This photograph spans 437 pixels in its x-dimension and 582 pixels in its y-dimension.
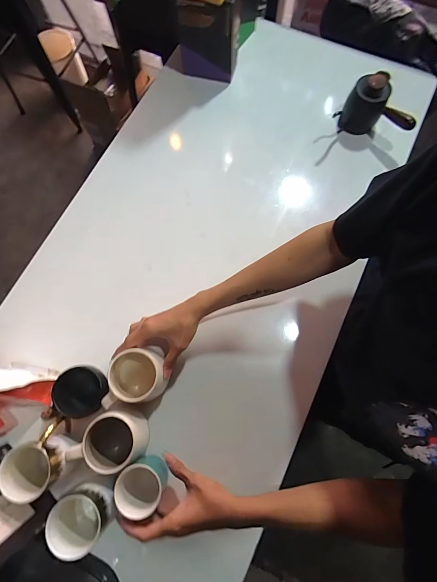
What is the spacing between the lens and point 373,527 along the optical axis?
360mm

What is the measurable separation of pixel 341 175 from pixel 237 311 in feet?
1.148

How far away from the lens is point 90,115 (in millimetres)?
1372

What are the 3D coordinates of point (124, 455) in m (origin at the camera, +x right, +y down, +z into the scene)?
(-0.152, 0.266, 0.490)

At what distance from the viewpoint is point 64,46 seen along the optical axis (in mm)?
1507

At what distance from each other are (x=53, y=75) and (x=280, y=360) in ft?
5.832

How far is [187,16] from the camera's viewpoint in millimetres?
552

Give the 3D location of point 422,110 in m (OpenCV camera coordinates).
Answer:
(0.423, -0.374, 0.628)

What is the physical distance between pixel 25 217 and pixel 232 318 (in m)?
1.591

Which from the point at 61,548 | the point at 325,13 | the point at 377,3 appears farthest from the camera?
the point at 325,13

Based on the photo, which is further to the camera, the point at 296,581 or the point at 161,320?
the point at 296,581

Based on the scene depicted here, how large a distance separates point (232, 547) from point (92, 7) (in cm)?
236.1

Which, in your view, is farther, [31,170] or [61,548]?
[31,170]

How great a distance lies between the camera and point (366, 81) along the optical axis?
56.3cm

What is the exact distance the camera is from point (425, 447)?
0.863 ft

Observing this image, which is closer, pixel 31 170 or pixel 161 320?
pixel 161 320

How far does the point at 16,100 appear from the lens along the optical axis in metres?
1.641

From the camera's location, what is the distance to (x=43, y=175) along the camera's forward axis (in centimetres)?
164.3

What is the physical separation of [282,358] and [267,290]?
138 mm

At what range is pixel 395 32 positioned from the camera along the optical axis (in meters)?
0.778

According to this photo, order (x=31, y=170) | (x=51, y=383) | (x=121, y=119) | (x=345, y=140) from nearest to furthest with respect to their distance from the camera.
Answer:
(x=51, y=383), (x=345, y=140), (x=121, y=119), (x=31, y=170)

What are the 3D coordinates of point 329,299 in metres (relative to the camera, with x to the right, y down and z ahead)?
(0.195, 0.015, 0.533)

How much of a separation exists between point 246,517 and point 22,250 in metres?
1.740
